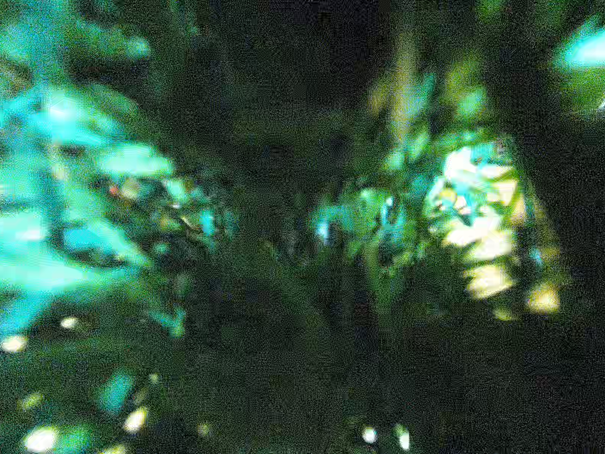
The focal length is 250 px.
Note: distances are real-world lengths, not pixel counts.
The estimated distance from the point at 129,425 to the point at 155,425 is 7.1 cm.
Measured from the camera, the point at 169,422 is 6.7 cm away.
The depth of the point at 456,426 is 9.2 cm.
The nearer to the camera, of the point at 171,408 and the point at 413,384, is the point at 171,408.
Taking depth into account, the point at 456,426 and the point at 171,408 are 9.8 cm apart.
Of the point at 162,437 and the point at 129,425, the one farther from the camera is the point at 129,425.
